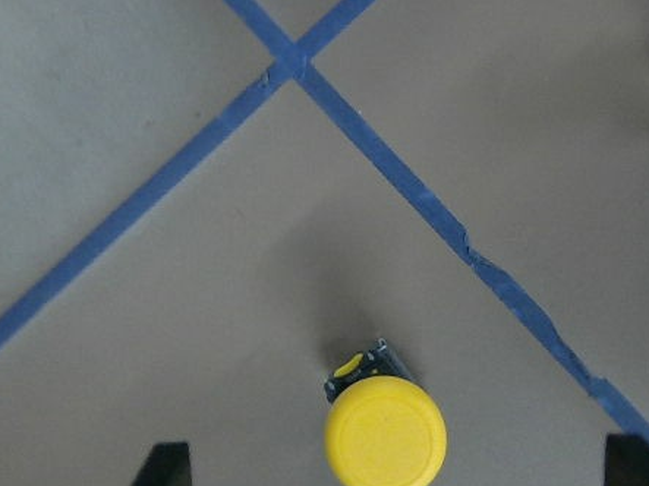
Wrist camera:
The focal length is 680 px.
Query: delta depth point (618, 179) vs the yellow button @ (384, 441)?
Result: It's 45 mm farther away.
Query: delta depth point (287, 174) vs point (361, 416)?
Result: It's 52 mm farther away.
Query: Not the pixel distance, the real one: how far is point (618, 179) from the yellow button @ (384, 441)?
Result: ~149 mm
Query: Distance, point (616, 158) to point (243, 382)?
Result: Around 186 mm.
Query: Find the depth of point (535, 337).
Result: Maybe 289 mm.
